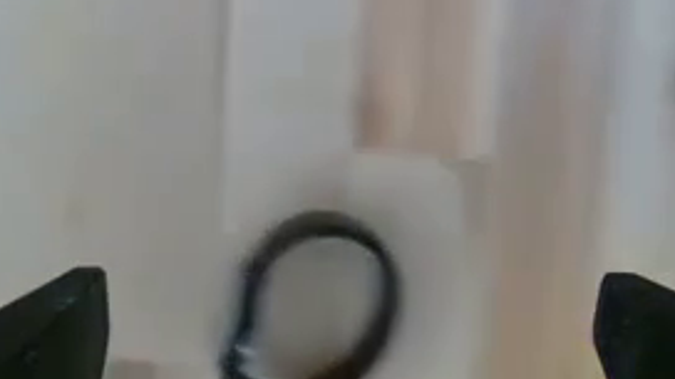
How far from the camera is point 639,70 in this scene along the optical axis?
25.9cm

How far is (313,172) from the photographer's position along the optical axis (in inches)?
10.55

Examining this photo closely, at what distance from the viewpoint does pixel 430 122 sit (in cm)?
26.4

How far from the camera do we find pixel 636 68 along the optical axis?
25.9 centimetres

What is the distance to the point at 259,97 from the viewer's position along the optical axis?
264mm

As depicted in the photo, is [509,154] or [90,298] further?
[509,154]

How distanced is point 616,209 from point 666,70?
0.046 m

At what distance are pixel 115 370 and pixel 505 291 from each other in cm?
13.7

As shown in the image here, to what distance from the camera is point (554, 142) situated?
264 millimetres

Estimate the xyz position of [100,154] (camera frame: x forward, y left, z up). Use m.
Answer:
(0.269, 0.081, 0.012)

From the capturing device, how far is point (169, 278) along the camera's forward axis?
0.276 metres

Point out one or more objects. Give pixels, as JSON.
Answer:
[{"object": "ring", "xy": [316, 313]}]

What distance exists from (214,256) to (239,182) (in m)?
0.027

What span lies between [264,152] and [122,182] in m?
0.050

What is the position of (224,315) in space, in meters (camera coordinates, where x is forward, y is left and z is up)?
(0.277, 0.039, -0.043)

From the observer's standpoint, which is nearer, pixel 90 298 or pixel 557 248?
pixel 90 298

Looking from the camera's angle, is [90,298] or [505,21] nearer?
[90,298]

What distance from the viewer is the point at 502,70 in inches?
10.26
